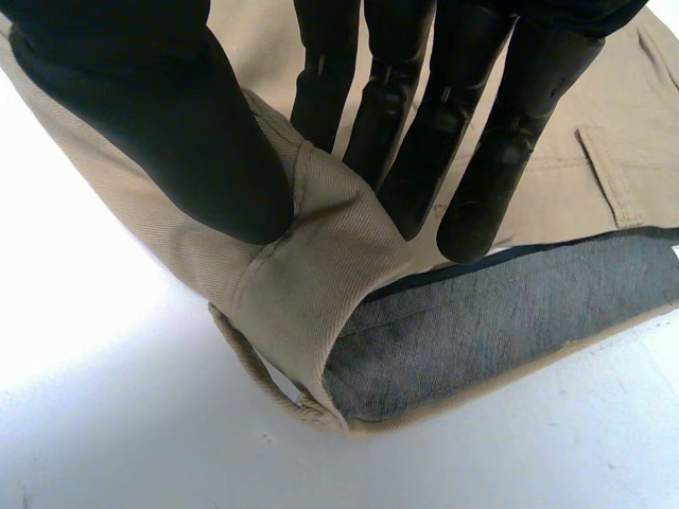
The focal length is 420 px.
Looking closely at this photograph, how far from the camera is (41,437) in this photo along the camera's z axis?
10.6 cm

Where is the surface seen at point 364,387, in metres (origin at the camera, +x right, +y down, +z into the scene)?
(0.010, 0.046, 0.140)

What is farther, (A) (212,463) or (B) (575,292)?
(B) (575,292)

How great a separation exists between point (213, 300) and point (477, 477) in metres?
0.102

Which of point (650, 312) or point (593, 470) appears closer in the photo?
point (593, 470)

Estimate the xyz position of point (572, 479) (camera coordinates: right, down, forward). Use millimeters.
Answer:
(82, 79, 143)

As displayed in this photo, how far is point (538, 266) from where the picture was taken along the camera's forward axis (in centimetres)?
18.6

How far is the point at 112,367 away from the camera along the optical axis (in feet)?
0.384

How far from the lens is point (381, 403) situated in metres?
0.139

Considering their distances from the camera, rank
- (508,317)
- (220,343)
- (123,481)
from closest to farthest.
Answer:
(123,481) → (220,343) → (508,317)

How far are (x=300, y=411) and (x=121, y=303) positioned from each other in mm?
63

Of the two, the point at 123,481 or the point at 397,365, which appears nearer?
the point at 123,481

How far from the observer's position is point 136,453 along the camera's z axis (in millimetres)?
110

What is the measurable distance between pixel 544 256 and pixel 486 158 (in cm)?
9.6

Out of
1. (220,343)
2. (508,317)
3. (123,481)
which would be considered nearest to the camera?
(123,481)

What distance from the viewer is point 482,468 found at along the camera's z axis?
13.6 cm

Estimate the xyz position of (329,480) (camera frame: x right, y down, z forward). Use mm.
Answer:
(-2, 67, 121)

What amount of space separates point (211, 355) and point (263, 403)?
0.021 metres

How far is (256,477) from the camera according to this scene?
117 millimetres

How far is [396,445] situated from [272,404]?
4.2 centimetres

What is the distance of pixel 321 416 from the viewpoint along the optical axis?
0.127 meters

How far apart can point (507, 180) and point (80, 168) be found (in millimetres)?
134

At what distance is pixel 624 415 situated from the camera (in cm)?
16.2
